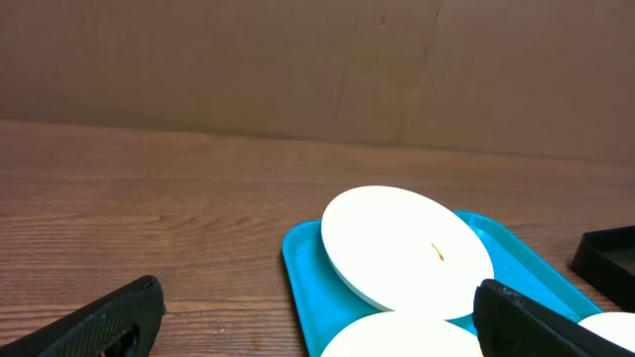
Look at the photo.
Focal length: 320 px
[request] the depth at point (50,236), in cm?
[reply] 32.0 centimetres
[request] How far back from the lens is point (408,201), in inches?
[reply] 16.1 inches
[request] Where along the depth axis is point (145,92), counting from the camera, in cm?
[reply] 54.4 centimetres
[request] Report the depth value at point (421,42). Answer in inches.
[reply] 22.4 inches
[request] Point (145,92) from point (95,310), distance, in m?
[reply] 0.563 metres
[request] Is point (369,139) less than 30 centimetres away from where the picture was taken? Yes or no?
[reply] No
